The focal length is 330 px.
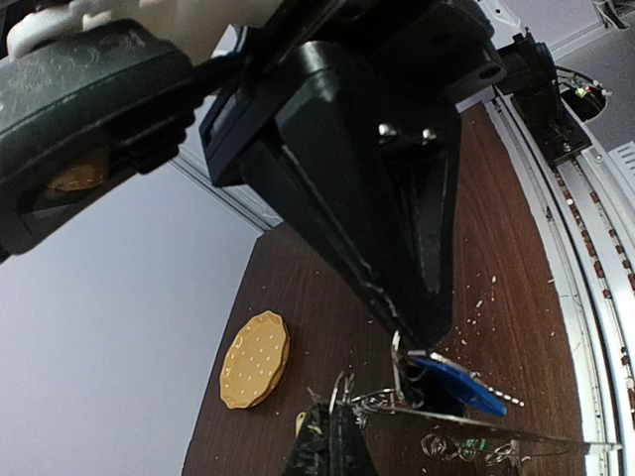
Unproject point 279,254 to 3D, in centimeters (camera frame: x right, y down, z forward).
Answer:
(-11.4, 1.6, 78.9)

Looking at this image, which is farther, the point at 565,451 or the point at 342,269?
the point at 565,451

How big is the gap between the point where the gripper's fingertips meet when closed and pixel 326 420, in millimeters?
11

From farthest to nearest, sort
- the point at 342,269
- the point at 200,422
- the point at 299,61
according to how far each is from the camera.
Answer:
the point at 200,422
the point at 342,269
the point at 299,61

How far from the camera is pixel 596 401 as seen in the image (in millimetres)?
194

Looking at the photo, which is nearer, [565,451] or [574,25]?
[565,451]

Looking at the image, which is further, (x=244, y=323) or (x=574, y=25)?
(x=244, y=323)

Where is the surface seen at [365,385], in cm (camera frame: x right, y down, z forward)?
(4.8, 17.1, 38.9)

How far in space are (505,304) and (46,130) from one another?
37.1cm

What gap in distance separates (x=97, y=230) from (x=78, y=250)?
67 mm

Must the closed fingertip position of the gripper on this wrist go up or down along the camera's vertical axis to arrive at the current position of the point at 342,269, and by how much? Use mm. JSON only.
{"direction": "up", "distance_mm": 46}

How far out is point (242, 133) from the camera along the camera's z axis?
9.1 centimetres

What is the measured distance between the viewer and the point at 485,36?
0.256ft

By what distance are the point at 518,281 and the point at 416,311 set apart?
0.294 m

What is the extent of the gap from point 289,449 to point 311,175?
1.461 ft

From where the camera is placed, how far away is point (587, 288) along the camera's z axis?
0.255 meters

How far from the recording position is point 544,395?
0.765 feet

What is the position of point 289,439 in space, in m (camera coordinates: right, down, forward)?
(-0.054, 0.273, 0.420)

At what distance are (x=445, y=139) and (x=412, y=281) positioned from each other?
0.153 ft

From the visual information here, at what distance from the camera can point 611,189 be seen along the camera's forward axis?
0.898ft

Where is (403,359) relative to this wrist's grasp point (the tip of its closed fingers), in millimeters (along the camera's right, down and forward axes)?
(23, -18, 4)

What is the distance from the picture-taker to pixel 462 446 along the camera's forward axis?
0.855ft

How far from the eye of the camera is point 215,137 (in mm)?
104

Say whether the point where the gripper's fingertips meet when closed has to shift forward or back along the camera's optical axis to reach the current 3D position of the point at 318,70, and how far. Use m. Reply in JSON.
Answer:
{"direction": "back", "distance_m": 0.027}

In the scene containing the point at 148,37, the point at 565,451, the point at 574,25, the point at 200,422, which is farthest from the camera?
the point at 200,422

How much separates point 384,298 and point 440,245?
0.085ft

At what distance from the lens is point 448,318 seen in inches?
3.88
